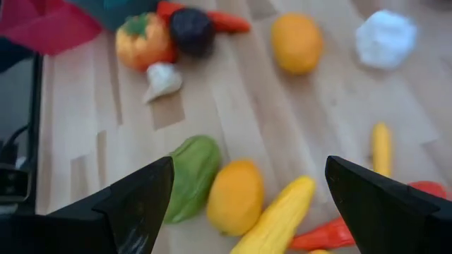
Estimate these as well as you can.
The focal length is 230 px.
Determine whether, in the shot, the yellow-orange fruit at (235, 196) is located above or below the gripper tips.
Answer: below
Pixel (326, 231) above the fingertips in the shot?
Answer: no
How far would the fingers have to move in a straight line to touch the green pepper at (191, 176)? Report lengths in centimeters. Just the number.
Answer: 13.2
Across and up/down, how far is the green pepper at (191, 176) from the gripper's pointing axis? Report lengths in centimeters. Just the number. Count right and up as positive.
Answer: (-4.8, -6.9)
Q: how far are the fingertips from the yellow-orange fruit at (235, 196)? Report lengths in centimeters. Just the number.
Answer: 11.4
